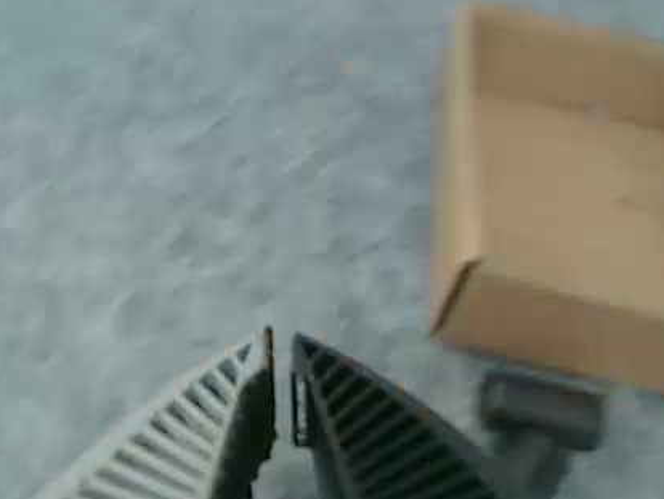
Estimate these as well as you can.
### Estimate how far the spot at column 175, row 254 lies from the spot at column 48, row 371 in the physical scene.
About 5.9 centimetres apart.

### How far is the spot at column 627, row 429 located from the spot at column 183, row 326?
They're about 14.8 centimetres apart.

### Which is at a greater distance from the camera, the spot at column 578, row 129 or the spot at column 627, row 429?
the spot at column 578, row 129

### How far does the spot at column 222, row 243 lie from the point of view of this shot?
Its depth is about 26.6 centimetres.

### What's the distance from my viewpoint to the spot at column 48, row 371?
It's 22.4 centimetres away.

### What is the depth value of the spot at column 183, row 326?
Approximately 23.9 centimetres.

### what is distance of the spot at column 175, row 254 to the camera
It's 26.0 centimetres away.

